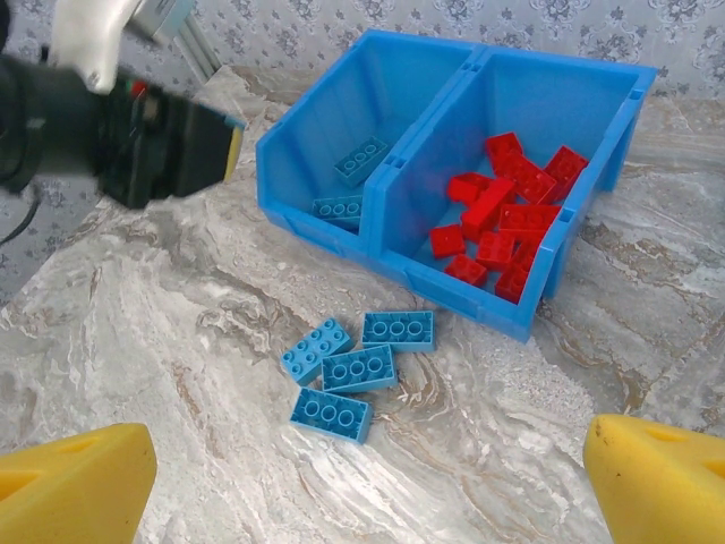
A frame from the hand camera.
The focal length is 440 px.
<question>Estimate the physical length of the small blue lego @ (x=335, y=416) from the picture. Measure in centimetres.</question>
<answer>6.7</answer>
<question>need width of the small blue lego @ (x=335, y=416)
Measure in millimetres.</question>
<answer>32</answer>
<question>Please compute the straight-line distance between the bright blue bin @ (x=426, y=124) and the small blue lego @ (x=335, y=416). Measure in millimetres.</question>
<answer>267</answer>
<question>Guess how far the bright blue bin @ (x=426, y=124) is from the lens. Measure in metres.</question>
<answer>0.398</answer>
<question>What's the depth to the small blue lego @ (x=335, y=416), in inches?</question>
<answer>14.5</answer>
